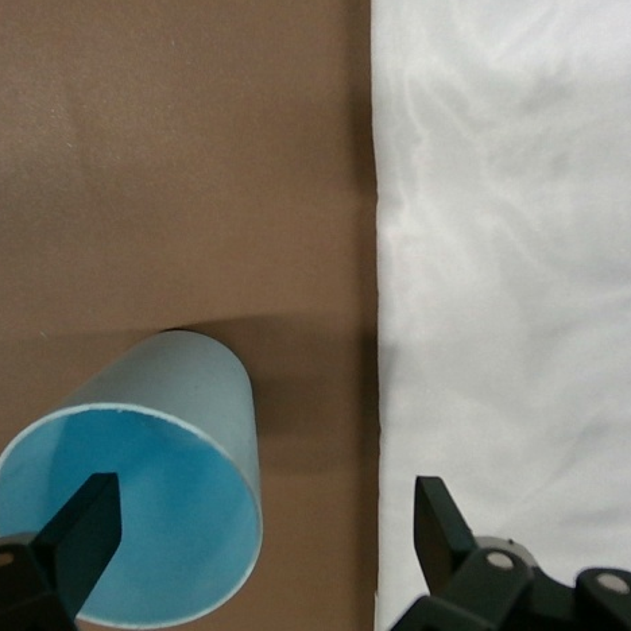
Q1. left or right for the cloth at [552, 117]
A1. right

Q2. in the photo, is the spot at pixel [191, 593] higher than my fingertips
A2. no

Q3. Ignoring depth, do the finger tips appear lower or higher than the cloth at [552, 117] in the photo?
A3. lower

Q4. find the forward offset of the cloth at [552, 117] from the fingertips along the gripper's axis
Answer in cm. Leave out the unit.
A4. 2.7

